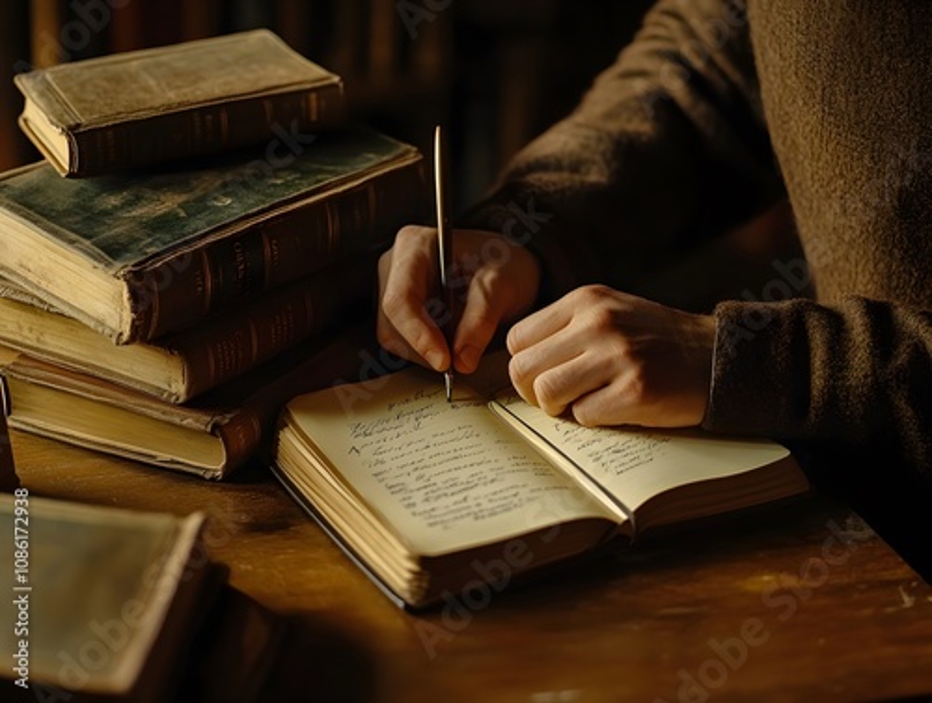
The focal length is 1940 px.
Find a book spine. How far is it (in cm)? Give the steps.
Pixel: (269, 252)
Opposite edges: (120, 338), (422, 185)
Apparent span = sqrt((422 - 120)**2 + (338 - 185)**2) = 339 px
Actual span ~ 19.1 cm
Distance from the camera = focal length * actual span / apparent span = 1940 * 19.1 / 339 = 109.3 cm
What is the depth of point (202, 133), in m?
1.159
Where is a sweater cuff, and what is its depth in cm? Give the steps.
Pixel: (755, 372)
Opposite edges: (753, 303), (759, 435)
Apparent span = sqrt((759 - 753)**2 + (435 - 303)**2) = 132 px
Actual span ~ 7.3 cm
Distance from the camera = focal length * actual span / apparent span = 1940 * 7.3 / 132 = 107.3 cm
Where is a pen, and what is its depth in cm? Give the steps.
Pixel: (444, 248)
Opposite edges: (438, 125), (450, 399)
Apparent span = sqrt((450 - 438)**2 + (399 - 125)**2) = 274 px
Actual span ~ 15.8 cm
Distance from the camera = focal length * actual span / apparent span = 1940 * 15.8 / 274 = 111.9 cm
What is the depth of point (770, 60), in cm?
126.2
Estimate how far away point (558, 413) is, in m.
1.083
